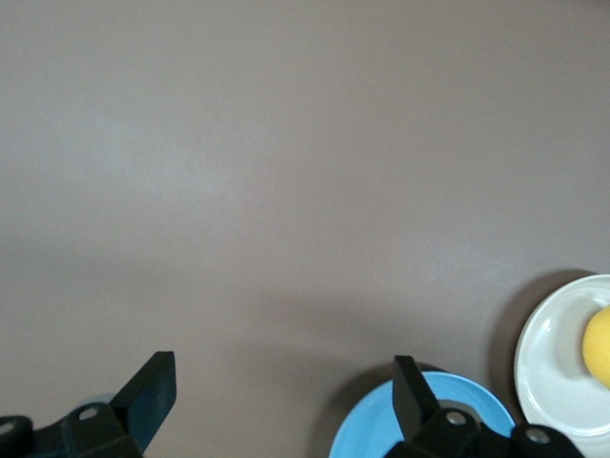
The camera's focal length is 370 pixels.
Tell me how far the end effector's fingertips are from the lemon.
(1) 36.0 cm
(2) 18.5 cm
-> 1
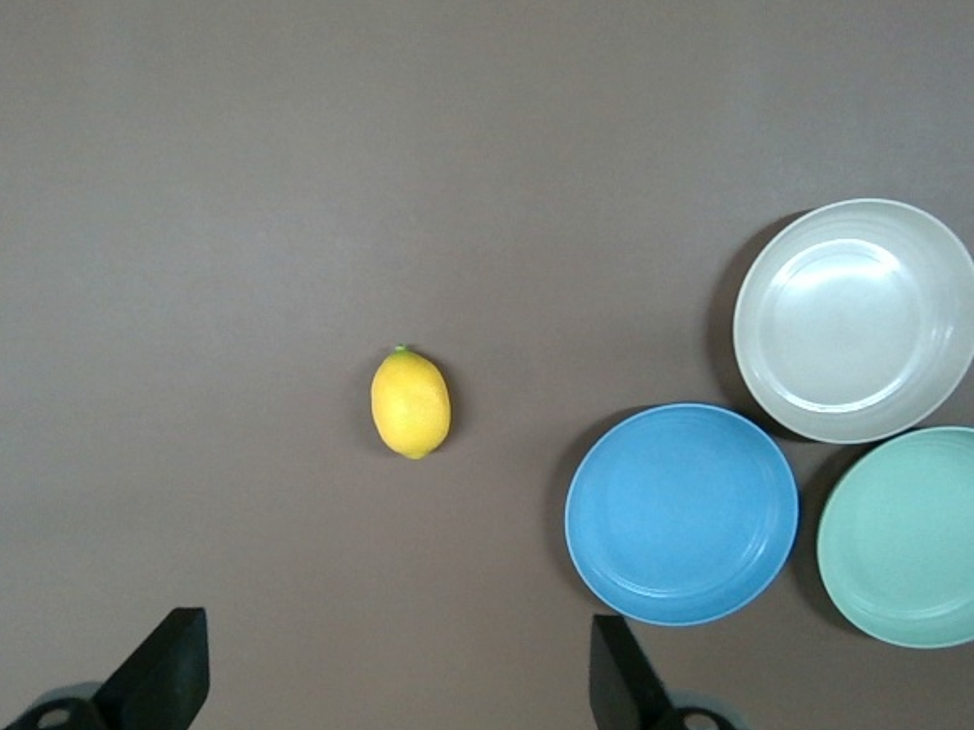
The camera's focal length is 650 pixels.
Tell me how far the end effector's fingertips are from the lemon.
(1) 74.5 cm
(2) 35.2 cm
(3) 157.9 cm
(4) 334.6 cm
-> 2
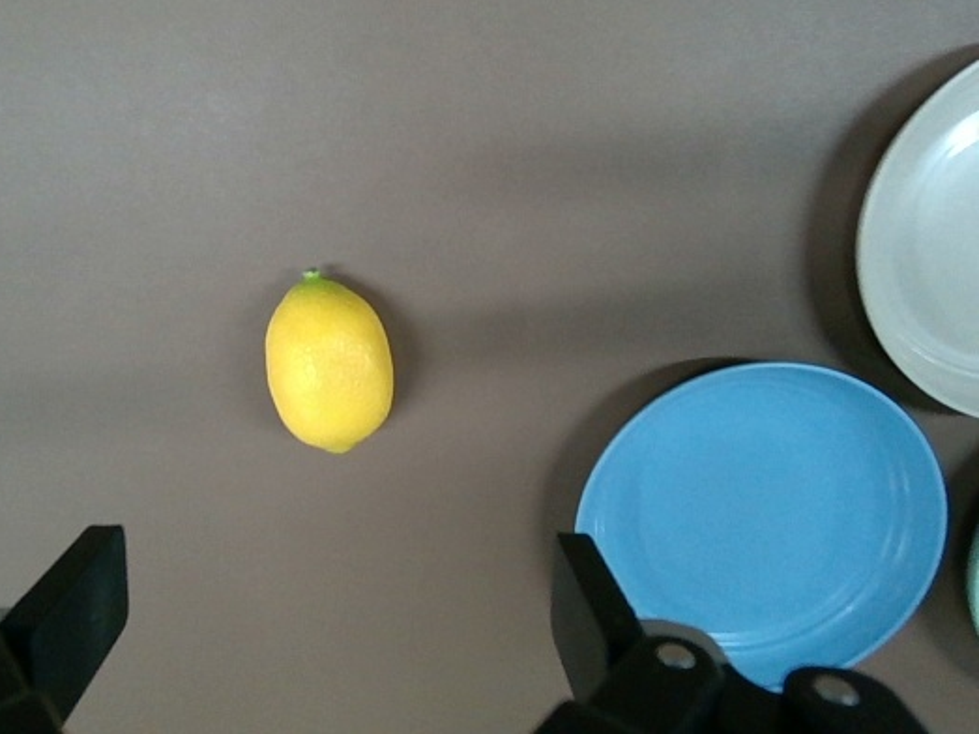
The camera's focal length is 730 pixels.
Tell me how far the end effector's fingertips are from the lemon.
(1) 10.3 cm
(2) 18.1 cm
-> 2
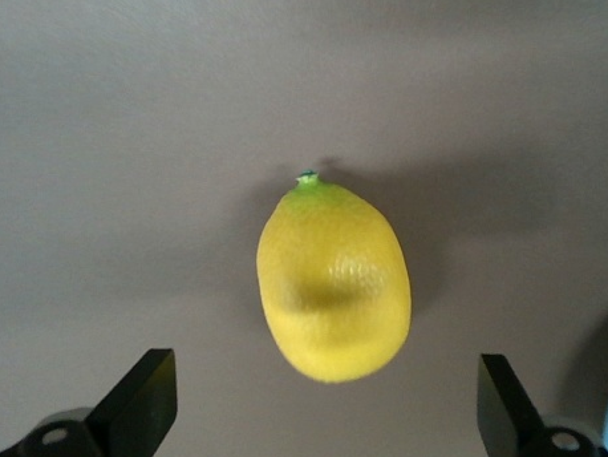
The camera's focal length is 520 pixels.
Tell me how far the end effector's fingertips are from the lemon.
(1) 2.2 cm
(2) 3.9 cm
(3) 6.9 cm
(4) 12.1 cm
-> 2
